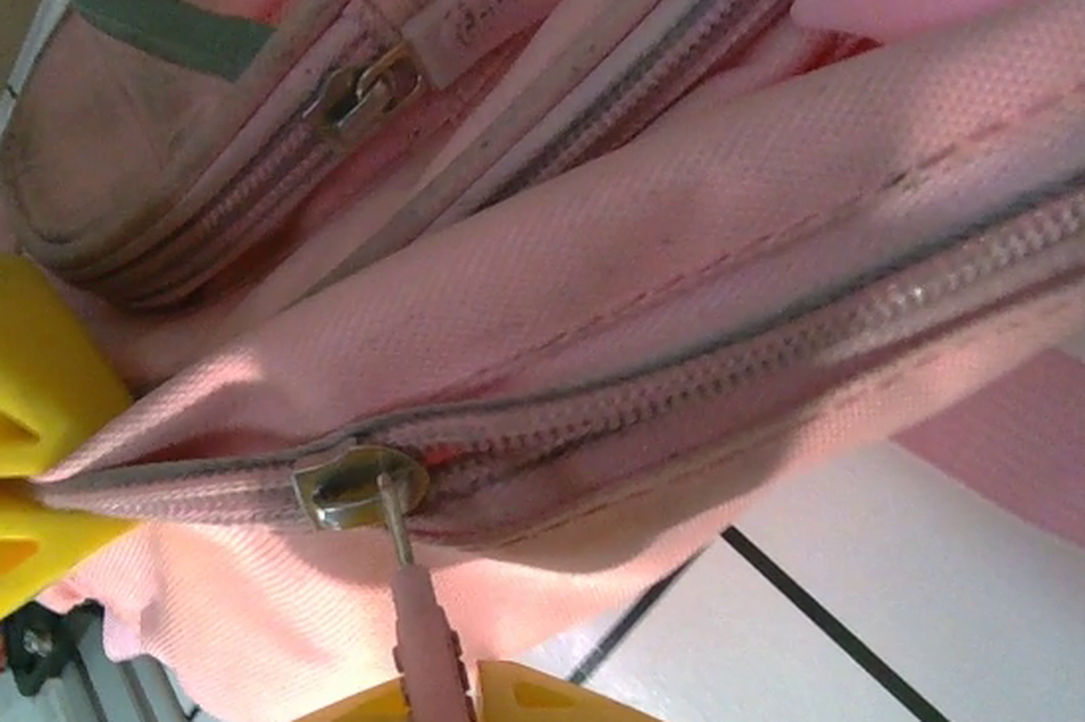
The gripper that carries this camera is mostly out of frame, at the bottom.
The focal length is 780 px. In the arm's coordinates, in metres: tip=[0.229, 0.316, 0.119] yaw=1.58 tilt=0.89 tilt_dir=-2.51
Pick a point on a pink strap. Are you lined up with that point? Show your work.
Pink strap: pixel (1010, 442)
Where the gripper would land if lowered straight down: (746, 649)
Error right in the image ≈ 0.056 m
Error up in the image ≈ 0.040 m
Image right, in the arm's axes = (cos(yaw), sin(yaw)) = (cos(1.58), sin(1.58)) = (-0.009, 1.000)
Image up, in the arm's axes = (-sin(yaw), cos(yaw)) = (-1.000, -0.009)
Move = error right · image right + error up · image up = 0.056 · (-0.009, 1.000) + 0.040 · (-1.000, -0.009) = (-0.041, 0.056) m
Target = tip + move = (0.229, 0.316) + (-0.041, 0.056) = (0.188, 0.372) m
Length of the move = √((-0.041)² + 0.056²) = 0.069 m
Lined up (within 0.02 m)? 0.069 ≥ 0.02, so no
